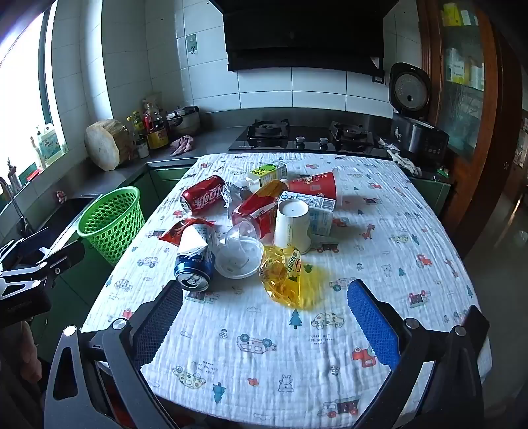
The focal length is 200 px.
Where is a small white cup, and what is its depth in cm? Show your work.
Pixel: (292, 222)
Opposite edges: (275, 223), (308, 227)
Apparent size = √((308 - 275)² + (227 - 223)²) = 33 px
True size ≈ 5.5 cm
Distance = focal length · true size / apparent size = 200 · 5.5 / 33 = 33.3 cm
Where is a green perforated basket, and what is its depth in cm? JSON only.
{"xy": [112, 213], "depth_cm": 64.2}
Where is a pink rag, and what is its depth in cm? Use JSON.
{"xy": [184, 145], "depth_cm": 91.6}
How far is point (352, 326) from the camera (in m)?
0.250
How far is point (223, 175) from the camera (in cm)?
62.9
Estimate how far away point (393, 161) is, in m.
0.716
